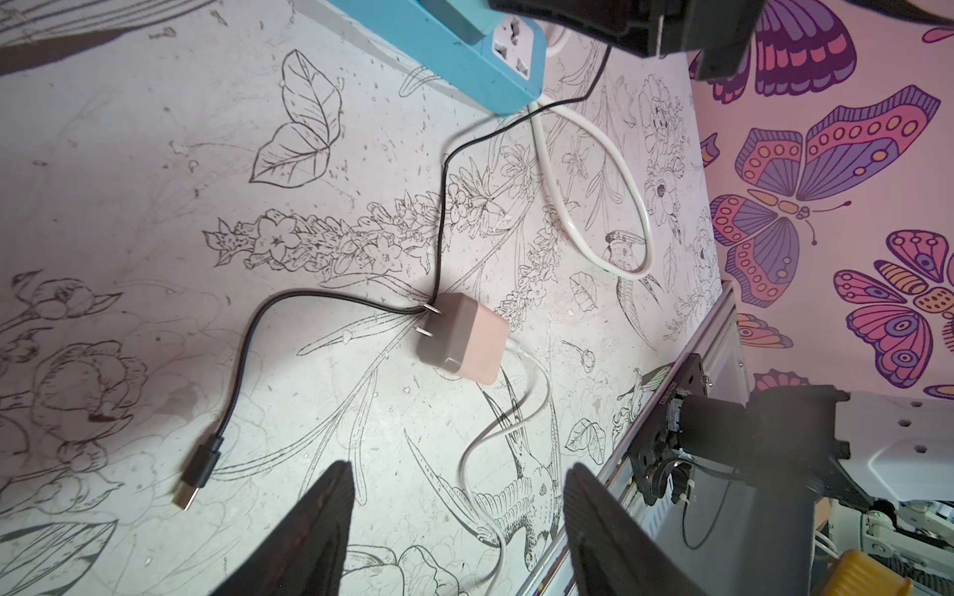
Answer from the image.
more remote of the blue power strip located at column 468, row 65 and the black plug = blue power strip
object width the pink wall adapter (centimetres) = 4.9
depth to the pink wall adapter (centimetres) = 18.6
